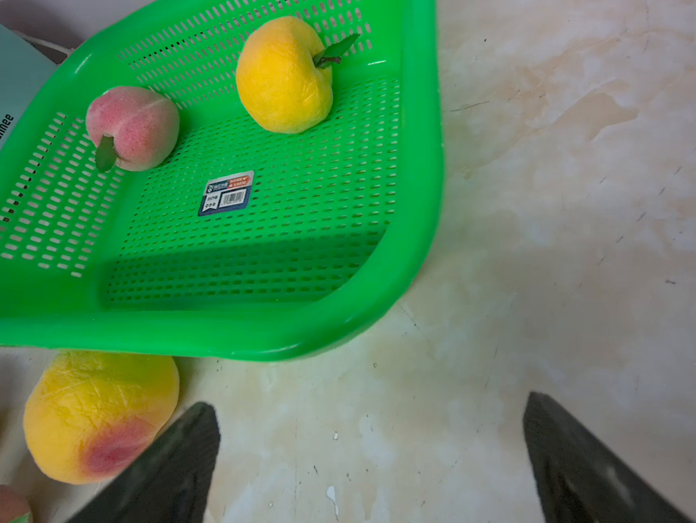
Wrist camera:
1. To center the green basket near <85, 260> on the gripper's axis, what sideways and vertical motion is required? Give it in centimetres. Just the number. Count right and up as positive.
[-26.2, -8.7]
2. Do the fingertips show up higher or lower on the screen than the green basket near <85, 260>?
lower
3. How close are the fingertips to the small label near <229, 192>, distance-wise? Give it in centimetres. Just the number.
25.8
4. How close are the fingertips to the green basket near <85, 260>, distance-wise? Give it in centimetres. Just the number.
34.5
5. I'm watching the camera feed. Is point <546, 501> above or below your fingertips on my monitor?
below
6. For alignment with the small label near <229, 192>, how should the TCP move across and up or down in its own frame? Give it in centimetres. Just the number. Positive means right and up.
[-12.6, -3.0]
